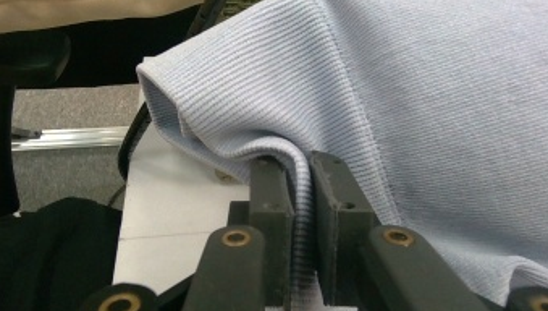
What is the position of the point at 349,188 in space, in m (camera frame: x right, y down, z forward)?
(0.019, 0.008, 0.087)

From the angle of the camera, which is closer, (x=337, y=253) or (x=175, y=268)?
(x=337, y=253)

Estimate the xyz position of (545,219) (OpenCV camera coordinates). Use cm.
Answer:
(9.8, 2.3, 12.9)

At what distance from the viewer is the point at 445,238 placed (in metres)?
0.137

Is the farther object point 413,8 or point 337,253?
point 413,8

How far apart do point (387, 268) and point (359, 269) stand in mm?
14

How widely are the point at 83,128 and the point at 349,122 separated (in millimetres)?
1332

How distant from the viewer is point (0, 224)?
32.9cm

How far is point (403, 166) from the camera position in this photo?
0.424 feet

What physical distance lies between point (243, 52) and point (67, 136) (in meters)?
1.304

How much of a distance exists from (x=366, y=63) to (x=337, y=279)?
80 millimetres

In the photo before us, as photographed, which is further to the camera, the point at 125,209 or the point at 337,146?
the point at 125,209

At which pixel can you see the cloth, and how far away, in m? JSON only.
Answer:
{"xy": [445, 114], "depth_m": 0.125}

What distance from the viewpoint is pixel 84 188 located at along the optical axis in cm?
108.3

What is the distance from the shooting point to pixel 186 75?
0.339ft

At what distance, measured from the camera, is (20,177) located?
1.084m

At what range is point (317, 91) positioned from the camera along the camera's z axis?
12.3cm

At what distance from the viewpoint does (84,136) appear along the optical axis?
1.208m
